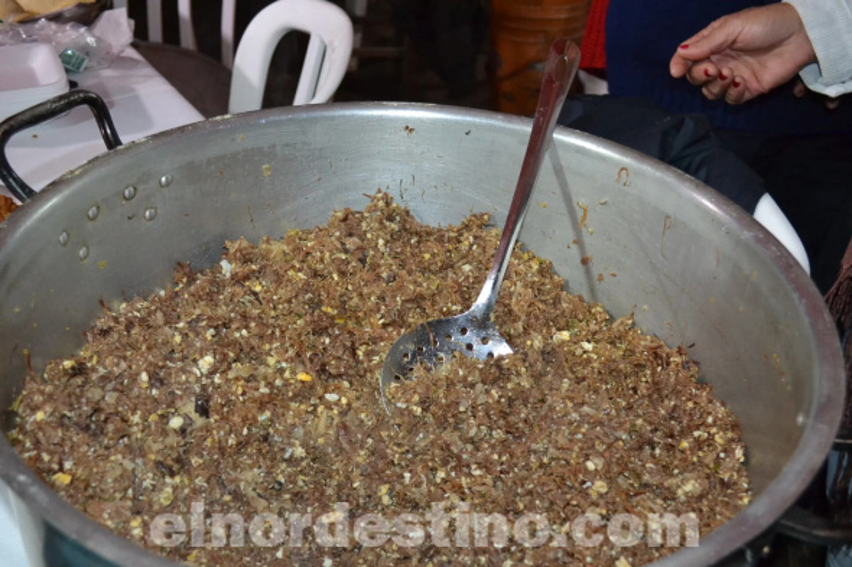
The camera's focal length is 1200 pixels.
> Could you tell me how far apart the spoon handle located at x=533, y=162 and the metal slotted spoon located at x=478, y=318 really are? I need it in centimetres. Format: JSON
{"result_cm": 12.8}
